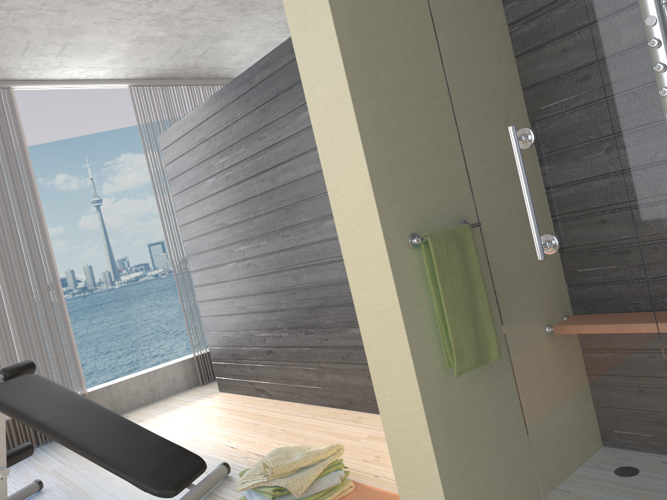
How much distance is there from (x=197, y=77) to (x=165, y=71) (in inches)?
15.5

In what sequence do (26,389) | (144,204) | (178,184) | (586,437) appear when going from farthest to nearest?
(144,204) > (178,184) > (26,389) > (586,437)

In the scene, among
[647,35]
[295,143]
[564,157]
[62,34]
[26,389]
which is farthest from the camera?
[62,34]

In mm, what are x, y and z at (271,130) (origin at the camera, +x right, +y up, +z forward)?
(-369, 717, 3464)

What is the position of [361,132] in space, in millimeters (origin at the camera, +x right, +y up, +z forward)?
(81, 334, 1643)

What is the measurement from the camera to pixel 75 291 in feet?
106

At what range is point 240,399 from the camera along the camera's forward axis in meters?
4.31

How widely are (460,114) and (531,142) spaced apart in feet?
0.67

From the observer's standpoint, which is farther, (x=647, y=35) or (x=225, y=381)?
(x=225, y=381)

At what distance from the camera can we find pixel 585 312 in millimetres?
1249

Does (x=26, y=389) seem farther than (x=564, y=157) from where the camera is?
Yes

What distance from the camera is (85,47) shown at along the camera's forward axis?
418cm

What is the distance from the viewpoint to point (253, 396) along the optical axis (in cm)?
430

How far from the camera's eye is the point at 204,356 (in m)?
5.18

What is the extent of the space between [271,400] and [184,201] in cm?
169

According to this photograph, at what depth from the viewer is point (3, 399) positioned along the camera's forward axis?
2775 millimetres

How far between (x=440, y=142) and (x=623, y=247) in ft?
2.64

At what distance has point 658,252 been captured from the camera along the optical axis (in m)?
1.11

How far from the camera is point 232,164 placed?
3.89m

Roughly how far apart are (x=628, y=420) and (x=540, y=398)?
21cm

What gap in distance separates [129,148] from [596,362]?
3427cm

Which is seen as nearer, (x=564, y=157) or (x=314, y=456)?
(x=564, y=157)

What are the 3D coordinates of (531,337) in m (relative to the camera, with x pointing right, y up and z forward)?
(0.47, -0.21, 1.37)
